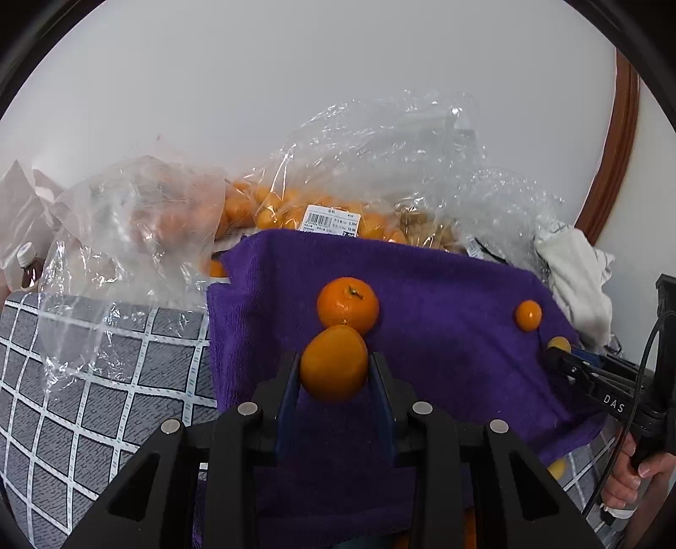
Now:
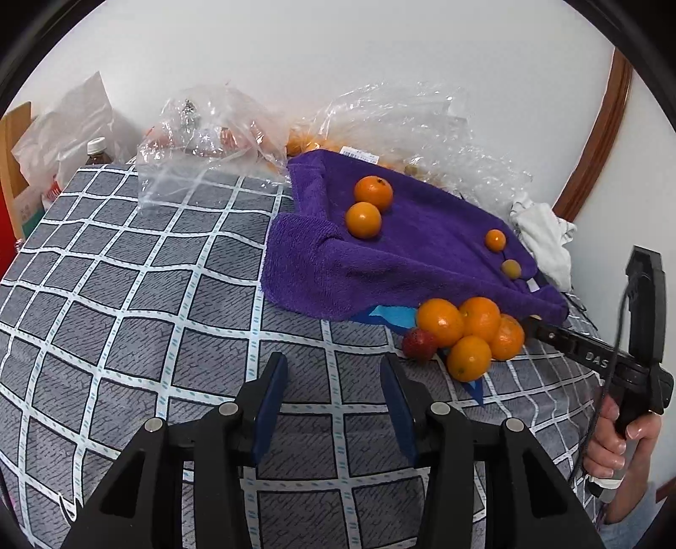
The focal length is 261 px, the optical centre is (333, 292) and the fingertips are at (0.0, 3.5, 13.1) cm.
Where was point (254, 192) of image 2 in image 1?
[168, 340]
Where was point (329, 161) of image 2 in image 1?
[280, 250]
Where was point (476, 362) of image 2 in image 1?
out of view
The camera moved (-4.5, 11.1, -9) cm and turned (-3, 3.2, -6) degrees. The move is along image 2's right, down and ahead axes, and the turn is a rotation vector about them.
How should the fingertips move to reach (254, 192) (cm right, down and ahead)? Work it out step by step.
In image 1: (168, 340)
Lens distortion: too large to triangulate
Depth by eye ≈ 23.3 cm
Right of the camera ≈ -7.8 cm
Down from the camera ≈ -9.8 cm
From the fingertips = (right, down, depth) − fingertips = (-7.8, -9.8, 23.3) − (0.0, 3.5, 13.1) = (-7.8, -13.3, 10.2) cm
Is that point where the fingertips would close? no
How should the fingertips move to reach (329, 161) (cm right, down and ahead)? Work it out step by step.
In image 1: (280, 250)
Lens distortion: too large to triangulate
Depth by eye ≈ 28.9 cm
Right of the camera ≈ -0.5 cm
Down from the camera ≈ -16.0 cm
From the fingertips = (right, down, depth) − fingertips = (-0.5, -16.0, 28.9) − (0.0, 3.5, 13.1) = (-0.5, -19.5, 15.8) cm
Is that point where the fingertips would close? no
